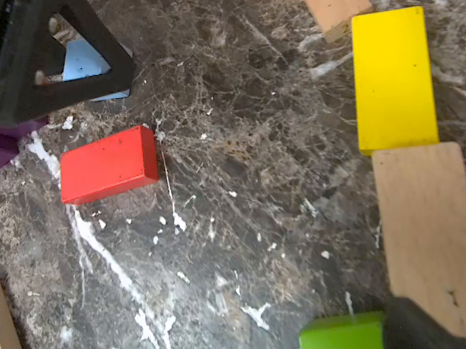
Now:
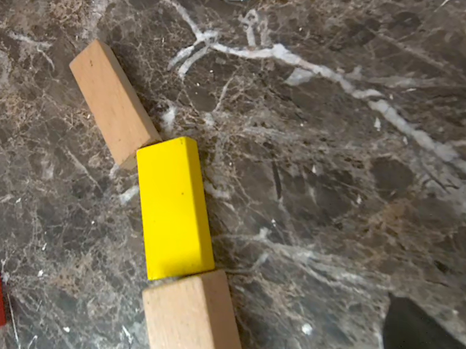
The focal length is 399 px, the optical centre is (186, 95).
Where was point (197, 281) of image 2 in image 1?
[453, 147]
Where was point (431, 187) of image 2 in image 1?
out of view
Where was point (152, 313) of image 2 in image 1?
[387, 174]
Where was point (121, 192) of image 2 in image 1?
[313, 66]
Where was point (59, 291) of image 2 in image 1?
[226, 156]
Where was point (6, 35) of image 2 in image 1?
out of view
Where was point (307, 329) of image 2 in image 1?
out of view
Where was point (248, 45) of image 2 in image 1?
out of view
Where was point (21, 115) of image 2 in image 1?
out of view
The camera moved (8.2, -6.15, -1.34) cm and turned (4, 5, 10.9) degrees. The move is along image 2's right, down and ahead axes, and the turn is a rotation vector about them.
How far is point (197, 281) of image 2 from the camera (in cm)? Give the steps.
Match in image 1: (453, 147)
Lens distortion: small, but non-square pixels can throw off triangulation
Depth by eye ≈ 16.5 cm
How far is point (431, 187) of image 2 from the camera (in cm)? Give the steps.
Match in image 1: out of view, so can't triangulate
Depth by eye ≈ 16.4 cm
